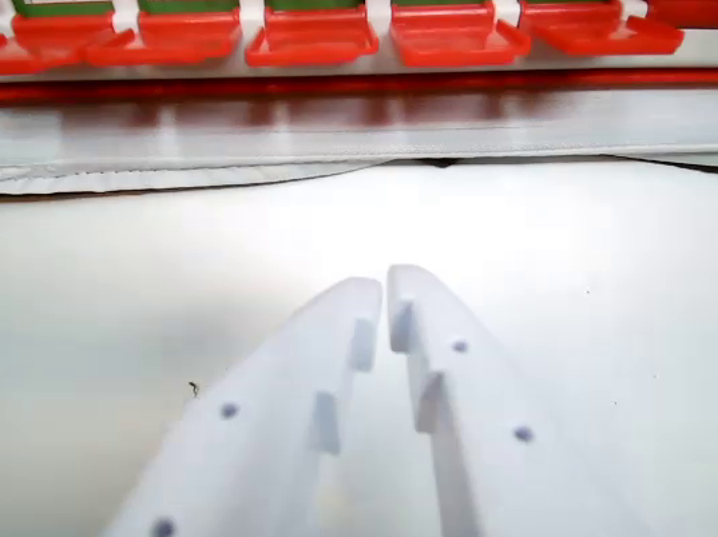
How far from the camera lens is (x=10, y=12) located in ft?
0.36

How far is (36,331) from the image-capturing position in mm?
136

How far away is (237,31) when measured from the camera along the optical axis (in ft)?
0.35

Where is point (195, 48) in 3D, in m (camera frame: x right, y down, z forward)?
(-0.036, -0.049, 0.098)

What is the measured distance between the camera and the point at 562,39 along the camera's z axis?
0.10 metres

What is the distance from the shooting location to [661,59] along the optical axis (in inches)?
4.97

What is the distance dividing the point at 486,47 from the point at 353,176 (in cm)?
5.8

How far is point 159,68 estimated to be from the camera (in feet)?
0.39

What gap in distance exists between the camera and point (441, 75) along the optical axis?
0.427ft

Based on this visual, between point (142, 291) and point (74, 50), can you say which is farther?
point (142, 291)

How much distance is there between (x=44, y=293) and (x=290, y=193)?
0.08 meters

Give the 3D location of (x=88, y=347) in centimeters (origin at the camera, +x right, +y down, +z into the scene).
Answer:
(-7.9, 2.3, 13.4)

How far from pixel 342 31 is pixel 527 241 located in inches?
3.27

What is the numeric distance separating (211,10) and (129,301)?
0.09 metres

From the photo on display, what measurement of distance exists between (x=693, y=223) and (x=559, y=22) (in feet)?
0.27

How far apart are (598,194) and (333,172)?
0.273ft

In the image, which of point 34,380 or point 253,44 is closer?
point 253,44

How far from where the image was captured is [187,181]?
0.452ft

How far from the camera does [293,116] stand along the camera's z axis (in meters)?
0.13

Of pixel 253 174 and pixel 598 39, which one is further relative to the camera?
pixel 253 174

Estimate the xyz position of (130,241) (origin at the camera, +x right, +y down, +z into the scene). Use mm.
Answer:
(-73, -9, 143)
